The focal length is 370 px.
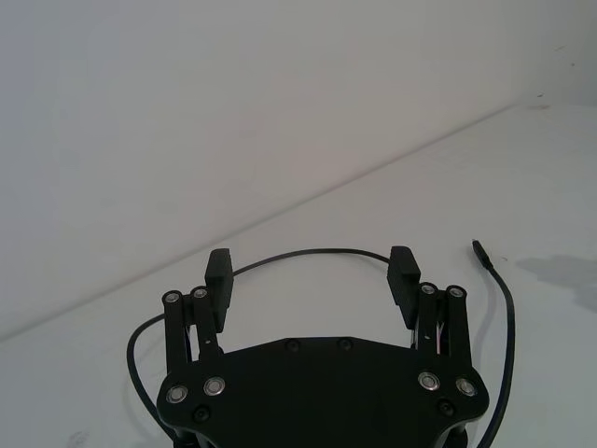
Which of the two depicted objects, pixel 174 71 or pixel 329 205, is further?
pixel 329 205

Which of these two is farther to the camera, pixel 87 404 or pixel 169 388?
pixel 87 404

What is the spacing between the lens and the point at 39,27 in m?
0.303

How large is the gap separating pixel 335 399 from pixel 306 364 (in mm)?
14

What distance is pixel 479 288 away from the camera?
31.8cm

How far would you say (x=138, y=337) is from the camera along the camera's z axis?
36.6cm

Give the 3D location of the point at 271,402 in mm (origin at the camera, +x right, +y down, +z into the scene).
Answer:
(-7, 47, 96)

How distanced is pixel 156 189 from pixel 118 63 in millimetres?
131

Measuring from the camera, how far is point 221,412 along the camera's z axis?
94mm

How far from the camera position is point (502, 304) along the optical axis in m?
0.297

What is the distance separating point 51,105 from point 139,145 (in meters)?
0.082

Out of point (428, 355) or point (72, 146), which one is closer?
point (428, 355)

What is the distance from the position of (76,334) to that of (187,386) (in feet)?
1.156

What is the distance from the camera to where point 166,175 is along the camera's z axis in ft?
1.344

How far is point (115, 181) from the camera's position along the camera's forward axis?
382mm

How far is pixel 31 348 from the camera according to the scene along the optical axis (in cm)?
37.5

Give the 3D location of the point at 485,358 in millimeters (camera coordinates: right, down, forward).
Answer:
(134, 95, 260)

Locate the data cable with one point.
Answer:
[308, 254]
